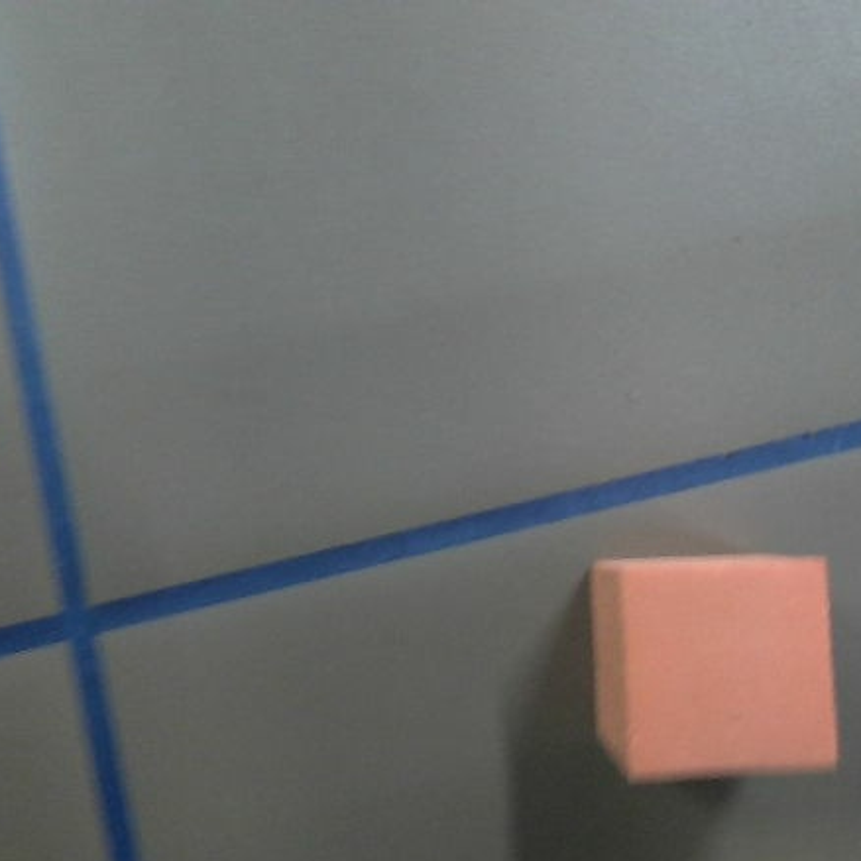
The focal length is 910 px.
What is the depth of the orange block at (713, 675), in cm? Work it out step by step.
True span ~ 6.3 cm
Opposite edges: (709, 556), (718, 776)
Span in the image = sqrt((718 - 709)**2 + (776 - 556)**2) = 220 px
Distance = focal length * true span / span in the image = 910 * 6.3 / 220 = 26.1 cm
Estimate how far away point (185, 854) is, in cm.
31.1
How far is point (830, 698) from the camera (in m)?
0.268
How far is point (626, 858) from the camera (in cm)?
32.0
